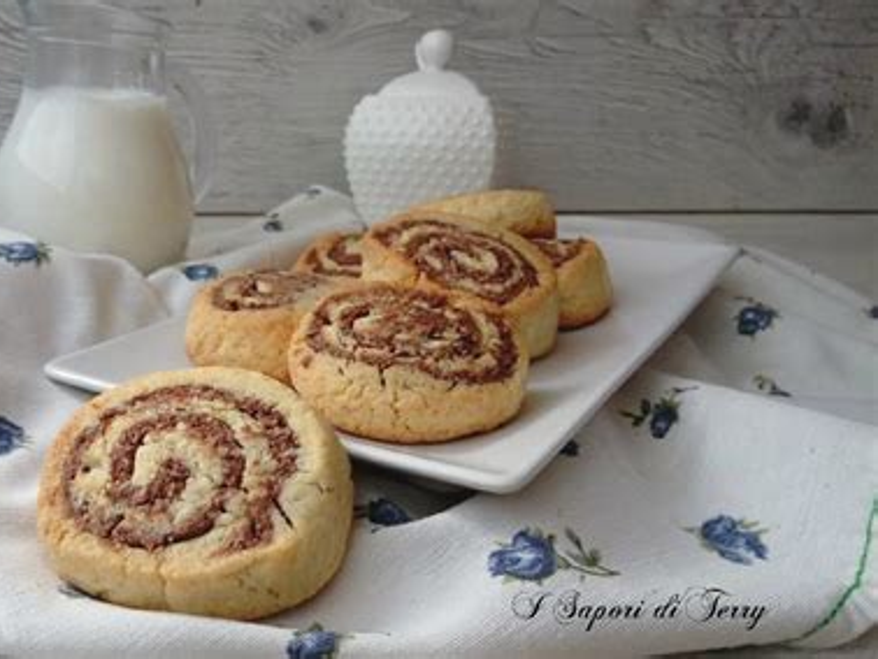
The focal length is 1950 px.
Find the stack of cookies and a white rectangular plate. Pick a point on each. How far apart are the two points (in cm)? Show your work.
Stack of cookies: at (409, 316), depth: about 59.5 cm
White rectangular plate: at (551, 381), depth: about 60.9 cm
Gap across the image: about 4.9 cm
Depth gap = 60.9 - 59.5 = 1.4 cm
Straight-line distance = sqrt(gap across the image^2 + depth gap^2) = sqrt(4.9^2 + 1.4^2) = 5.1 cm
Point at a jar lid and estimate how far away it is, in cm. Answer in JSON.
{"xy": [433, 73], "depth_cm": 82.8}
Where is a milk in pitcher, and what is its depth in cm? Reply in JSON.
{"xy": [96, 175], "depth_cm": 72.0}
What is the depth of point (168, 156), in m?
0.74
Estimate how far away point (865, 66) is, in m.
0.95
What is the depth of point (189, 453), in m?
0.53
